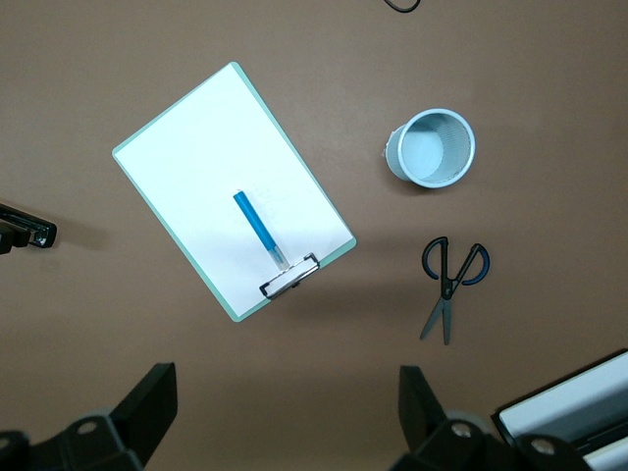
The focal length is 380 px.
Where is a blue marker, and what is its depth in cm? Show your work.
Location: (258, 229)
Opposite edges: (237, 193), (284, 268)
Size in the image = sqrt((284 - 237)**2 + (268 - 193)**2) = 89 px
Actual size ~ 12.6 cm
Distance = focal length * actual size / size in the image = 380 * 12.6 / 89 = 53.8 cm
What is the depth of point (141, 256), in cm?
56.2
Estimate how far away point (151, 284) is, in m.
0.57
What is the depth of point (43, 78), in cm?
52.6
